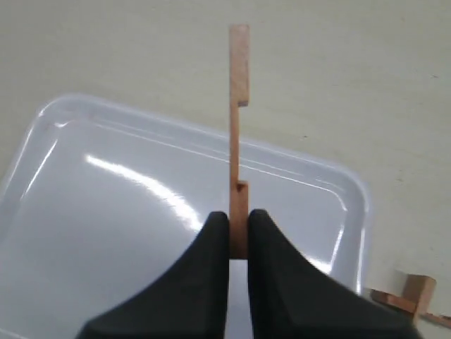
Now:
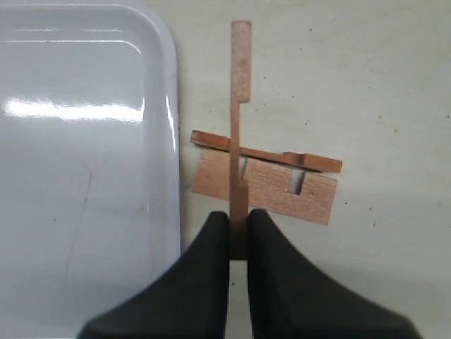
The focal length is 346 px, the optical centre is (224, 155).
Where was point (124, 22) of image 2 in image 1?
[332, 176]
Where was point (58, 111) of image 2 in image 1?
hidden
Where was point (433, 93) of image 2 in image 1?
out of view
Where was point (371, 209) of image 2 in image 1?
out of view
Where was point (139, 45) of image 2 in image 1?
[337, 194]
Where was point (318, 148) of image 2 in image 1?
out of view
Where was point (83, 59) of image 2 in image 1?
[296, 193]
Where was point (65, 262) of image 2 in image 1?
out of view
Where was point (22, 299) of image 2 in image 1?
out of view
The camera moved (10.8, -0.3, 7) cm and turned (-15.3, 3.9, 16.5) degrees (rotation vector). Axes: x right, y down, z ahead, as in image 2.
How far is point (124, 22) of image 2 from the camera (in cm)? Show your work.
Match in image 1: (332, 176)
Lens distortion: small
With the camera's turn undone = (332, 176) rotated by (15.3, -3.9, -16.5) degrees = (298, 55)
Disparity in x = 298 − 124 = 174 px
Pixels from centre = 298 − 224 = 74 px
Depth = (focal length × move right − pixels from centre × move ahead) / disparity = (346 × 10.8 − 74 × 7) / 174 = (3736.8 − 518) / 174 = 3218.8 / 174 = 18.5 cm
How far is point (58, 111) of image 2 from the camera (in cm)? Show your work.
Match in image 1: hidden, so can't triangulate
Depth by eye ≈ 18.8 cm
